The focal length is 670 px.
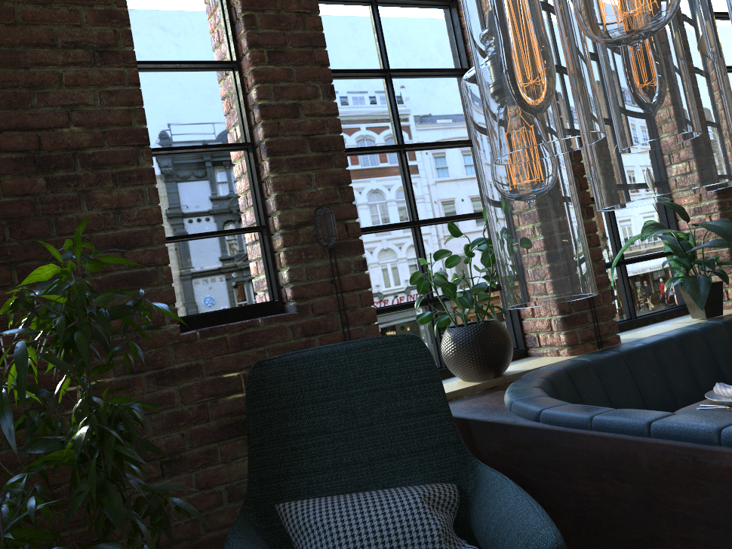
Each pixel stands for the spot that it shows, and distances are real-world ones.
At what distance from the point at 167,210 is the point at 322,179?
0.56 meters

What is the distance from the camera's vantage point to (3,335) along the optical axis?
191 cm

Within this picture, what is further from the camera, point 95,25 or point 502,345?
point 502,345

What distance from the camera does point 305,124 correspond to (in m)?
2.39

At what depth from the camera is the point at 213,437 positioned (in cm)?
209

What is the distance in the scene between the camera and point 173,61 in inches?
89.5

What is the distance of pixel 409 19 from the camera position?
10.0 feet

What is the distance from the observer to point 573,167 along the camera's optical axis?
305 cm

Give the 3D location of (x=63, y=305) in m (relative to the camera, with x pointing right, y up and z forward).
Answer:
(-0.71, -0.07, 1.51)

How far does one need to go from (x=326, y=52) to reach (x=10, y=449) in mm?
1709

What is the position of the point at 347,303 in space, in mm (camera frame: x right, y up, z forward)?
(-67, -104, 2392)

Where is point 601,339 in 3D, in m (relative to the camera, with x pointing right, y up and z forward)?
(1.02, -0.28, 3.02)

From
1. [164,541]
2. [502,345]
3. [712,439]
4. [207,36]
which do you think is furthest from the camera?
[502,345]

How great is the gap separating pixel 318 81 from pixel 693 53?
2.19 m

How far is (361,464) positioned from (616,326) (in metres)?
1.58

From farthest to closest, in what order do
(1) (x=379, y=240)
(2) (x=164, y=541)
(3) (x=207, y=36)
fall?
(1) (x=379, y=240), (3) (x=207, y=36), (2) (x=164, y=541)

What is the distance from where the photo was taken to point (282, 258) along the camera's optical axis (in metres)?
2.32

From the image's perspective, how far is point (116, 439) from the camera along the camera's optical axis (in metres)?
1.47

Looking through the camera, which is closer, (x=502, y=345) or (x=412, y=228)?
(x=502, y=345)

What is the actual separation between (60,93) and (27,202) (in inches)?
14.2

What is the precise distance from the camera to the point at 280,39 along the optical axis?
7.79ft

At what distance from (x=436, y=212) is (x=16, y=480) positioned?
6.61 feet

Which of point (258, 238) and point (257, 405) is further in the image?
point (258, 238)
